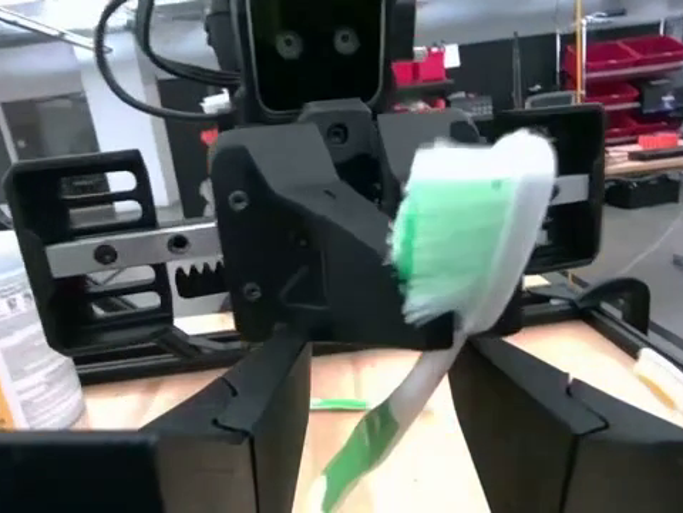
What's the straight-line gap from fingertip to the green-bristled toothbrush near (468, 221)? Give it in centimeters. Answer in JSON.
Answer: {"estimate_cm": 5.9}
